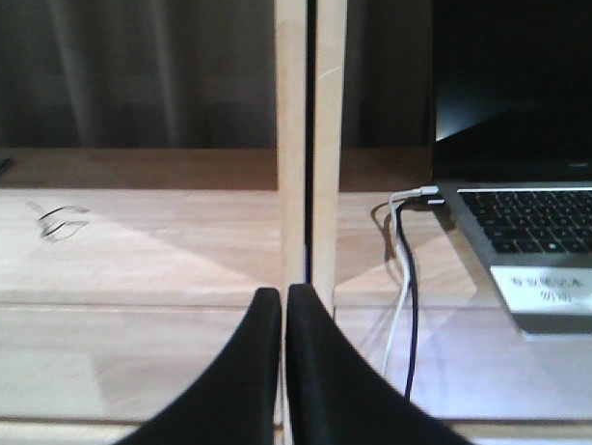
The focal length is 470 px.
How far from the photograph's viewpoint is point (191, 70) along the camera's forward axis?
27.05 inches

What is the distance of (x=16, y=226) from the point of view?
46.6 cm

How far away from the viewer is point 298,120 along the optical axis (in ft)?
1.02

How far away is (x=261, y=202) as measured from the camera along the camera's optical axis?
19.86 inches

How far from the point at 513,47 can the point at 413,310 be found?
1.025 ft

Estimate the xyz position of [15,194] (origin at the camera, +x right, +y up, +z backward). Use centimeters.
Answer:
(-31.1, 3.1, -52.4)

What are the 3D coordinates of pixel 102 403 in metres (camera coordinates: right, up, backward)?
(-0.182, -0.171, -0.456)

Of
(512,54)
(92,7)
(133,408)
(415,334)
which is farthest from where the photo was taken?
(92,7)

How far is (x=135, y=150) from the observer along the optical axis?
636 mm

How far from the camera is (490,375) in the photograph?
0.42 m

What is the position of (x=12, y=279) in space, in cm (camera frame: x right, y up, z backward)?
(-23.7, -4.7, -39.8)

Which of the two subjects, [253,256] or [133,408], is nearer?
[253,256]

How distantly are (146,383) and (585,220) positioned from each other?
429mm

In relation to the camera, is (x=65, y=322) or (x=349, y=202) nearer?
(x=65, y=322)

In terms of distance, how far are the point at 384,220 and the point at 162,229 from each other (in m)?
0.22

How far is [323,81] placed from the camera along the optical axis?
30.1cm

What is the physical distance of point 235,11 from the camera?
2.132ft

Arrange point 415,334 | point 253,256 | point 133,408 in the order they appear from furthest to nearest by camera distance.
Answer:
point 133,408 → point 253,256 → point 415,334

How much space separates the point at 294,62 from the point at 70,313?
277 millimetres

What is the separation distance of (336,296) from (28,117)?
1.997 feet

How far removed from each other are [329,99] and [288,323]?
0.23 metres

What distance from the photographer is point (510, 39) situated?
1.642 ft
